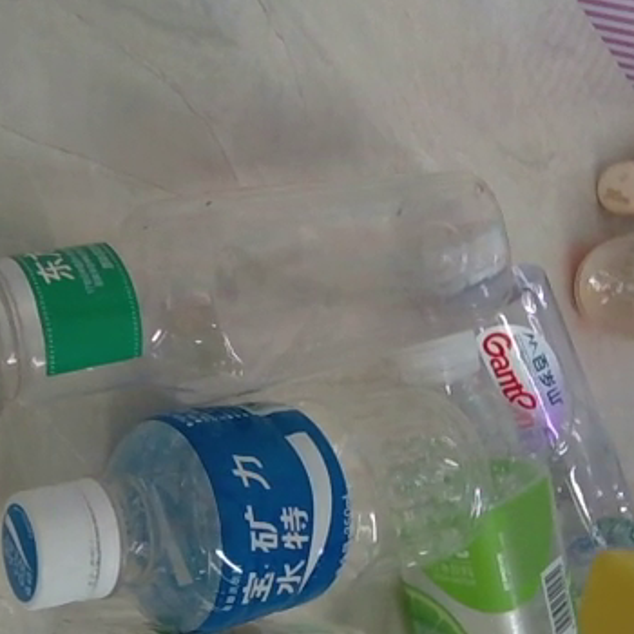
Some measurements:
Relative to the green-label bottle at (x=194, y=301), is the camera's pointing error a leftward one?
no
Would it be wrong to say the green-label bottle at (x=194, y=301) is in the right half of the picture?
yes
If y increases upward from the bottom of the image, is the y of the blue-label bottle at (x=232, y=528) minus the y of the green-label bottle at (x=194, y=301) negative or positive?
negative
